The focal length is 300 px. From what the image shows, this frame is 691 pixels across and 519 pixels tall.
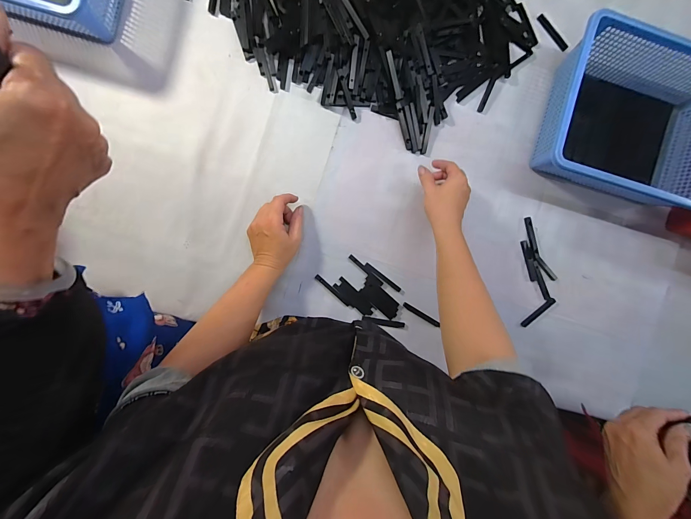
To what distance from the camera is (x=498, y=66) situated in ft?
1.759

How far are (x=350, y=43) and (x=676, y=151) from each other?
62.3cm

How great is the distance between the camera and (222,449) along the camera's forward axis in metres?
0.199

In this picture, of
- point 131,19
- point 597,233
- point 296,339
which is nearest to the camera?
point 296,339

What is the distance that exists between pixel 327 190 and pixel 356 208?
6.0cm

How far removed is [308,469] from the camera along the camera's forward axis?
0.640 feet

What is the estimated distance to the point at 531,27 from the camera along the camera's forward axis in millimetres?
548

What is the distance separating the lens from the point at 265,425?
8.78 inches

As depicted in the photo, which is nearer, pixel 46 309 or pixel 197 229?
pixel 46 309

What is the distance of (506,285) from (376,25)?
1.618 ft

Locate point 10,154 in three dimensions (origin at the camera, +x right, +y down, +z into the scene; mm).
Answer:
(-179, -56, 162)

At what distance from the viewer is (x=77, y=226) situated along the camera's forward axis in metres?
0.484

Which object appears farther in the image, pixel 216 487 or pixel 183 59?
pixel 183 59

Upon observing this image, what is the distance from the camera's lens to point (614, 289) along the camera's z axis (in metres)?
0.596

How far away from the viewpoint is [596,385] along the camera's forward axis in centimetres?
59.3

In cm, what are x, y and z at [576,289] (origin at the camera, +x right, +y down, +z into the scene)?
(44.0, 5.8, 58.0)

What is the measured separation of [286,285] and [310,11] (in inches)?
17.30

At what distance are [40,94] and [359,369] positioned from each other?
0.929ft

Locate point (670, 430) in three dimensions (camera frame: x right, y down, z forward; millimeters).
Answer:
(373, 197, 350)

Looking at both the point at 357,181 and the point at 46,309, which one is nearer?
the point at 46,309

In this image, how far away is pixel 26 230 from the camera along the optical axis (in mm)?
183

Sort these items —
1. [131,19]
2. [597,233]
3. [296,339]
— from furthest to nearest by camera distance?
[597,233], [131,19], [296,339]
